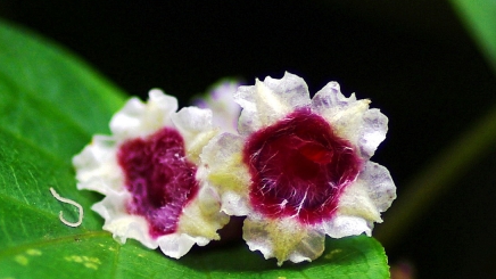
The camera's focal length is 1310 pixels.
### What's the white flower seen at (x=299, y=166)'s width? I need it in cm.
1

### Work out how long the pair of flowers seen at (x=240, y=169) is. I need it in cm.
2

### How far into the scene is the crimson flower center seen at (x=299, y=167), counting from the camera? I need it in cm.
8

